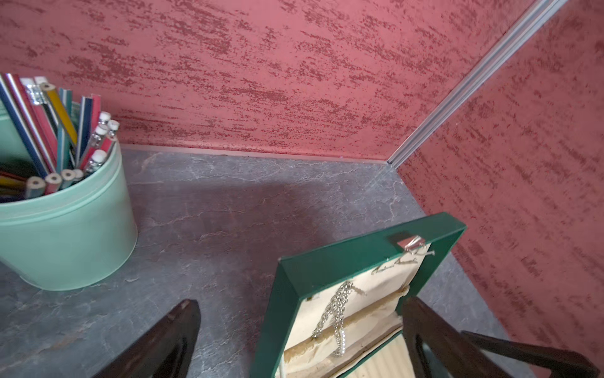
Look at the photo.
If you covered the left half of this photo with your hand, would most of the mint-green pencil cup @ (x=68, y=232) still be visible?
no
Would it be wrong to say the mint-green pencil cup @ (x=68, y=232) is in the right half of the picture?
yes
